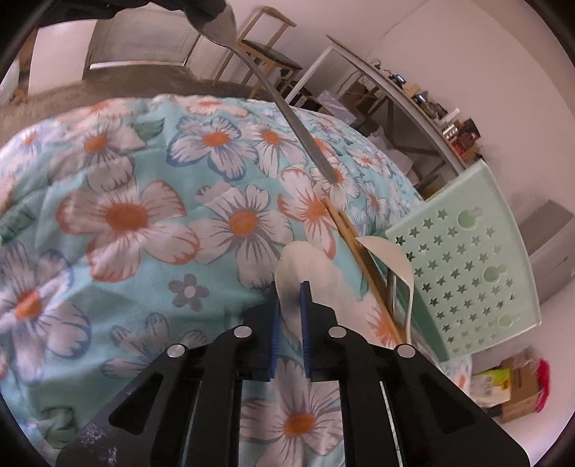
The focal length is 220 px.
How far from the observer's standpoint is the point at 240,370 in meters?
0.061

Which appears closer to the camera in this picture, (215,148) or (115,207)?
(115,207)

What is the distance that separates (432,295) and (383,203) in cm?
12.6

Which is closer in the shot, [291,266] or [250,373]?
[250,373]

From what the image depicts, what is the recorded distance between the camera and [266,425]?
7.0 centimetres

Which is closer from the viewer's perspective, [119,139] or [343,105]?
[119,139]

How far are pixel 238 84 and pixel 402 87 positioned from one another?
1.251 meters

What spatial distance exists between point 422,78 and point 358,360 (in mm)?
2533

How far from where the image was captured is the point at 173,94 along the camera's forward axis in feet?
3.120

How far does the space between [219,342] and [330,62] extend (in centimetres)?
241.2

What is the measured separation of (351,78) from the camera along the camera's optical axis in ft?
4.671

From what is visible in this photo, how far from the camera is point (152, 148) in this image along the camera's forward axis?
108 millimetres

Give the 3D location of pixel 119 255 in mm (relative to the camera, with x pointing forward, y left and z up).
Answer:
(73, 74, -8)

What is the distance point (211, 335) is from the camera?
8.1cm

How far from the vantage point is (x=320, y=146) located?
24.3 cm

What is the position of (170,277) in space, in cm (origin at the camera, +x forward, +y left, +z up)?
(8.4, 5.3, -1.7)

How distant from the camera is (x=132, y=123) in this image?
10.9cm
